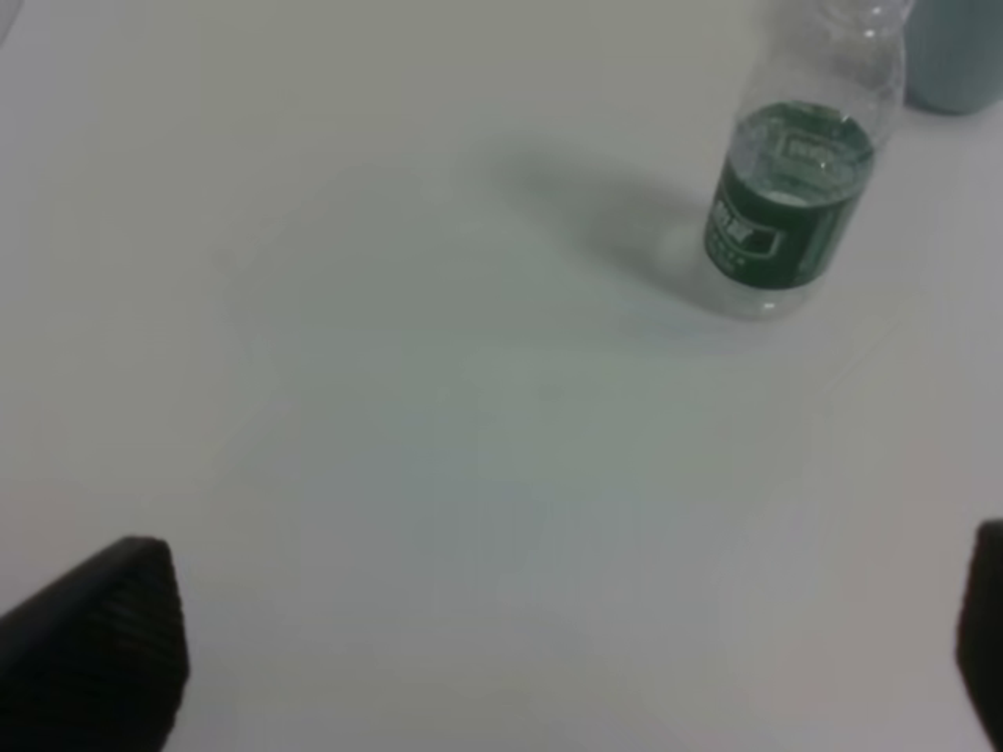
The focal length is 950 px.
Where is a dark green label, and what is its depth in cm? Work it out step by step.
Location: (800, 165)
Edges: (723, 175), (850, 217)
Span in pixels = √((850 − 723)² + (217 − 175)²) = 134 px
Actual span ≈ 5.0 cm
Depth = focal length × actual span ÷ span in pixels = 950 × 5.0 ÷ 134 = 35.4 cm
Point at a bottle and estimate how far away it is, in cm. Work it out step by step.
Location: (826, 86)
Edges: (737, 123), (869, 177)
Span in pixels = √((869 − 737)² + (177 − 123)²) = 143 px
Actual span ≈ 5.1 cm
Depth = focal length × actual span ÷ span in pixels = 950 × 5.1 ÷ 143 = 33.9 cm
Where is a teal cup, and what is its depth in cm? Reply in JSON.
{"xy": [952, 35], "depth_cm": 47.1}
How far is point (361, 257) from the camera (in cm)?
43.7
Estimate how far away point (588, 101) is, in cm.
51.0
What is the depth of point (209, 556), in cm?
34.3
